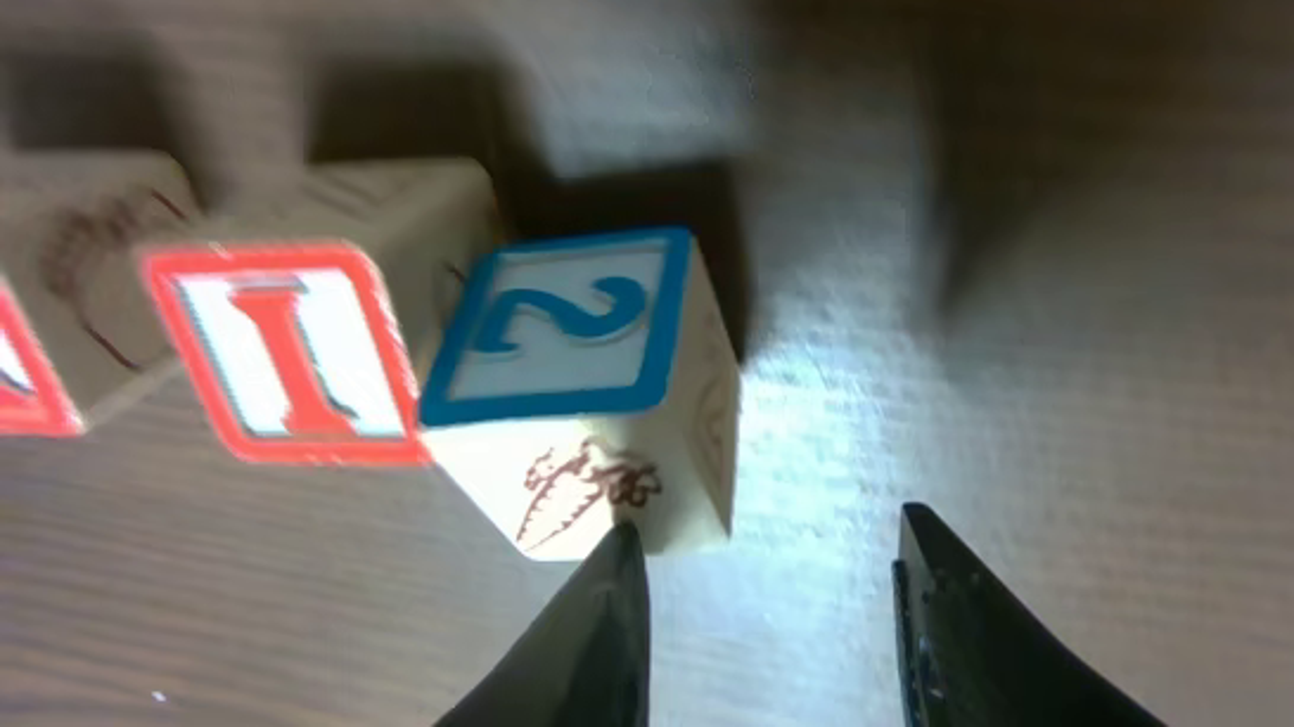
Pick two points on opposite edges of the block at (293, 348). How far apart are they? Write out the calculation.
Real size ~ 3.5 cm
Endpoints: (198, 392), (465, 269)
Apparent size = sqrt((465 - 198)**2 + (392 - 269)**2) = 294 px
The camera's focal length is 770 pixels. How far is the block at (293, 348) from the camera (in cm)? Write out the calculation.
Depth = focal length * real size / apparent size = 770 * 3.5 / 294 = 9.2 cm
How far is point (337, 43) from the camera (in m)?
0.102
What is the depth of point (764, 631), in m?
0.143
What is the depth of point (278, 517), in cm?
14.6
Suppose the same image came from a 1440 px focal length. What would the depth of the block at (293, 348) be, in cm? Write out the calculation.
Depth = focal length * real size / apparent size = 1440 * 3.5 / 294 = 17.1 cm
